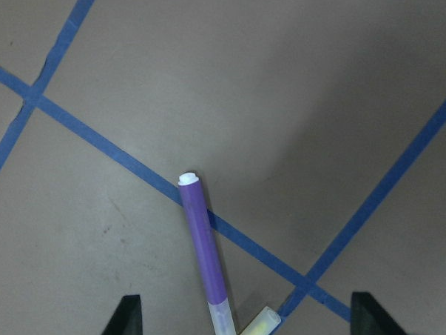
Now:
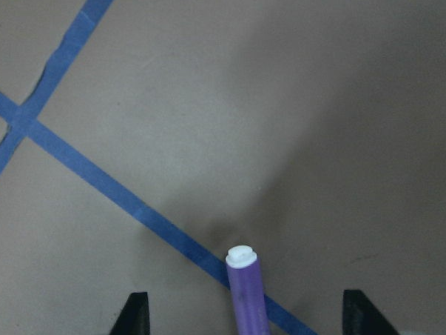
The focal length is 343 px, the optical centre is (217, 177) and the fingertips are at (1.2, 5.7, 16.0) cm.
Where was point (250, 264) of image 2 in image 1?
[193, 183]
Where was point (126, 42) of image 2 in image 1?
[99, 38]
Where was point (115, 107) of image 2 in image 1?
[95, 83]
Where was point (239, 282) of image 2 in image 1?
[188, 195]
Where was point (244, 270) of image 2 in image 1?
[190, 187]
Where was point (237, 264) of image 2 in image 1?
[185, 183]
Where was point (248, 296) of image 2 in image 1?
[195, 206]
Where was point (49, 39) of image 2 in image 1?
[47, 40]
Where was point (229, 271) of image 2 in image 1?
[180, 189]
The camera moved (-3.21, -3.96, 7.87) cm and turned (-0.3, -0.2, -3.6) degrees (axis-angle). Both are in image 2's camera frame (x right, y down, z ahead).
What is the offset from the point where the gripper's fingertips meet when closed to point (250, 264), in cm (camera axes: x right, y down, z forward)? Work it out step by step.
In image 1: (193, 183)
Lens distortion: small
Without the rotation = (193, 183) rotated by (0.3, 0.2, 3.6) degrees = (194, 180)
Parallax in y = 180 - 264 = -84 px
Pixels from centre = 180 - 177 = 3 px
Depth = (focal length · move down - pixels from centre · move ahead) / parallax = (343 · (-3.96) - 3 · 7.87) / (-84) = (-1358.28 - 23.61) / (-84) = -1381.89 / (-84) = 16.5 cm
Right of the camera = (x - centre x) · depth / focal length = (250 - 217) · 16.5 / 343 = 1.6 cm
Down from the camera = (y - centre y) · depth / focal length = (264 - 177) · 16.5 / 343 = 4.2 cm
From the fingertips = (right, down, depth) - fingertips = (1.6, 4.2, 16.5) - (1.2, 5.7, 16.0) = (0.4, -1.5, 0.5) cm
Between the fingers? maybe
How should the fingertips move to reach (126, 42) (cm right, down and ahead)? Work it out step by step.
In image 1: (99, 38)
Lens distortion: small
Without the rotation = (99, 38) rotated by (0.3, 0.2, 3.6) degrees = (109, 29)
Parallax in x = 109 - 126 = -17 px
Pixels from centre = 109 - 217 = -108 px
Depth = (focal length · move right - pixels from centre · move ahead) / parallax = (343 · (-3.21) - (-108) · 7.87) / (-17) = (-1101.03 - (-849.96)) / (-17) = -251.07 / (-17) = 14.8 cm
Right of the camera = (x - centre x) · depth / focal length = (126 - 217) · 14.8 / 343 = -3.9 cm
Down from the camera = (y - centre y) · depth / focal length = (42 - 177) · 14.8 / 343 = -5.8 cm
From the fingertips = (right, down, depth) - fingertips = (-3.9, -5.8, 14.8) - (1.2, 5.7, 16.0) = (-5.1, -11.5, -1.2) cm
Between the fingers? no
